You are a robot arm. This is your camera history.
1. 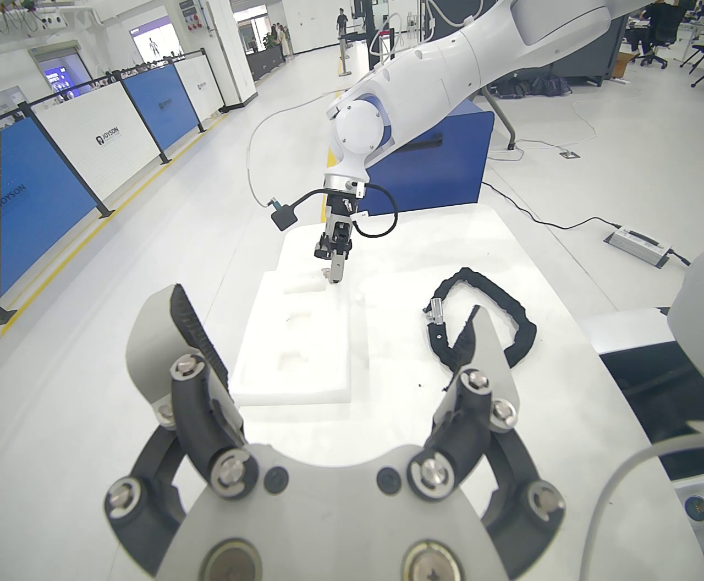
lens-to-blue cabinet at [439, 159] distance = 0.72 m
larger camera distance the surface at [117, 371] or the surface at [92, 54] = The surface at [92, 54]
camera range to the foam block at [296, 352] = 0.47 m
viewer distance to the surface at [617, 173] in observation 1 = 1.76 m
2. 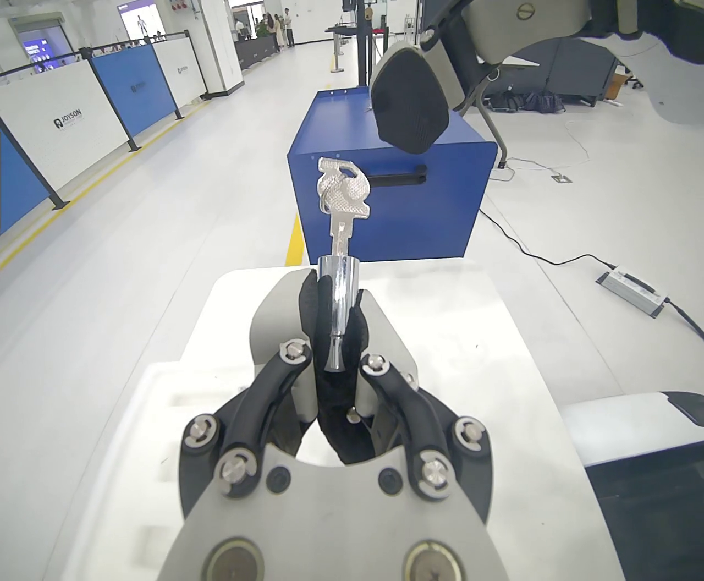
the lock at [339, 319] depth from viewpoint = 0.12 m
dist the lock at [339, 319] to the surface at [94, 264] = 2.34 m
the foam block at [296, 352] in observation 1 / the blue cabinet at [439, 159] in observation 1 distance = 0.65 m
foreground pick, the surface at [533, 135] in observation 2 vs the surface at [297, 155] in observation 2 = The surface at [297, 155] in observation 2
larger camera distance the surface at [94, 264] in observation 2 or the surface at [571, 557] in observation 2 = The surface at [94, 264] in observation 2
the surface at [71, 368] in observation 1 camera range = 1.42 m
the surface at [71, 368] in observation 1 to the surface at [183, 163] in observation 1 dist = 3.12 m
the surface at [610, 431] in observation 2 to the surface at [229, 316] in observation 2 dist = 0.88 m
